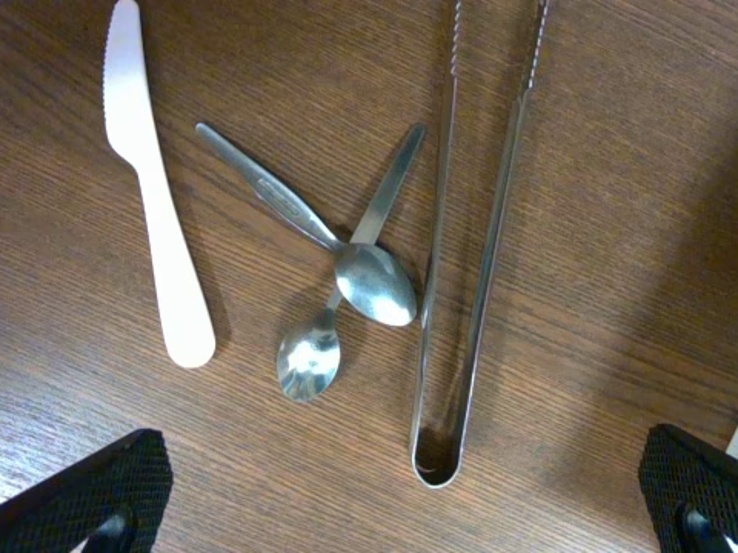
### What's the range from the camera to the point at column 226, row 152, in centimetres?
23.6 centimetres

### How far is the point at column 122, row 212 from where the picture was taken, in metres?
0.239 metres

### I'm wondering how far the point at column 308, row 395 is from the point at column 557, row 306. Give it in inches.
4.8 inches

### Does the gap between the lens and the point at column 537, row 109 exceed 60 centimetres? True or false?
False

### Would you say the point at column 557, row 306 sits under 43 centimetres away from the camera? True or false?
True

